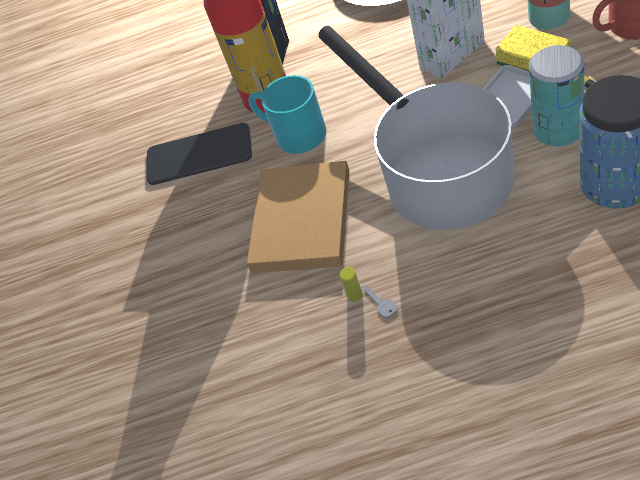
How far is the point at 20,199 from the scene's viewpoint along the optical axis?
1368mm

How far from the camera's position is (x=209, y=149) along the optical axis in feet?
4.36

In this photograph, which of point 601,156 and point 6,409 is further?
point 6,409

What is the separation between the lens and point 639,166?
104.7cm

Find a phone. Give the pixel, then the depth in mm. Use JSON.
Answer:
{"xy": [199, 153], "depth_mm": 1328}

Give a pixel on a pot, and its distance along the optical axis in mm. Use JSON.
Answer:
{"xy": [438, 146], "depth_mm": 1234}

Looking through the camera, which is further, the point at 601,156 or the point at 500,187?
the point at 500,187

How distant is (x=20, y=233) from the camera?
1323 mm

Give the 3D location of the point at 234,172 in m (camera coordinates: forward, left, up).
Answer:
(1.299, 0.122, 0.096)

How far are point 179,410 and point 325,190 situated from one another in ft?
1.13

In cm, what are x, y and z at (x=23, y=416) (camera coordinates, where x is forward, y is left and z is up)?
(112.1, 36.6, -21.8)

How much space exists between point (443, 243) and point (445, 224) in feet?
0.08

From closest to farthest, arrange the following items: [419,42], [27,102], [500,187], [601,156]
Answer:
[601,156], [500,187], [419,42], [27,102]

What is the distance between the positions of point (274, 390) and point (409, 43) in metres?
0.60

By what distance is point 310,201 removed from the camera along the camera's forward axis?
47.27 inches

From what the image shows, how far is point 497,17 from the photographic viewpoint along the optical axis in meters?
1.37

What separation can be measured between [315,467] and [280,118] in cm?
48.6

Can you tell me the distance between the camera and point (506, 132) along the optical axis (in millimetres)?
1150

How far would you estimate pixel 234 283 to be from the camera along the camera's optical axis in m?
1.17
